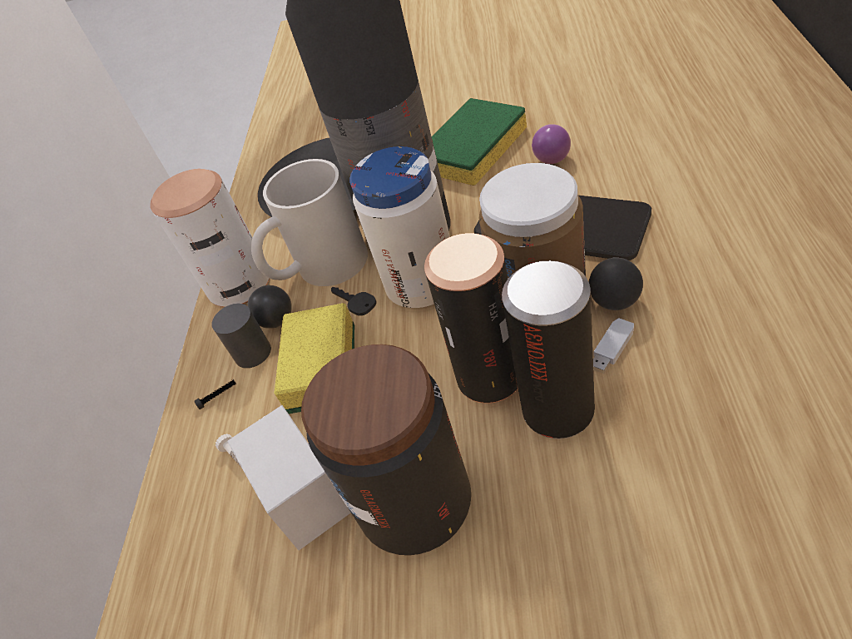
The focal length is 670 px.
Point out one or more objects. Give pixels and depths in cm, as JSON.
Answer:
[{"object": "bolt", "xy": [213, 395], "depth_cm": 57.4}]

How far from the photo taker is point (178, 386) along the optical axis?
59.8cm

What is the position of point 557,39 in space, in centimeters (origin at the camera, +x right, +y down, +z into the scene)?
(17.3, -36.6, 87.4)

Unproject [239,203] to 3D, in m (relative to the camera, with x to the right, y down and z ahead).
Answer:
(-0.216, -0.134, 0.773)

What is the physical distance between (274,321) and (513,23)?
0.588 meters

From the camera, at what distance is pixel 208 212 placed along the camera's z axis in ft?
1.886

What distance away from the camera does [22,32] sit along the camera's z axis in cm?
97.4

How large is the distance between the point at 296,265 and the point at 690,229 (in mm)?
362

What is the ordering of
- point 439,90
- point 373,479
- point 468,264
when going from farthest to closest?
point 439,90 > point 468,264 > point 373,479

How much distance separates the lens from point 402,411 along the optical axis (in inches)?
14.37

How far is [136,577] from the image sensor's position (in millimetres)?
480

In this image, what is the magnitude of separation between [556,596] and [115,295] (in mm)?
934

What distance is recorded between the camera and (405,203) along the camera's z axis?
513 mm

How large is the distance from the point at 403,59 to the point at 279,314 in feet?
0.795

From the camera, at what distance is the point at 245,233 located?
0.621 meters

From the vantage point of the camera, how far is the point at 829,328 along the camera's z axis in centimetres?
49.9

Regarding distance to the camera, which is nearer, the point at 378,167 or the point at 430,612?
the point at 430,612

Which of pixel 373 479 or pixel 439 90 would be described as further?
pixel 439 90
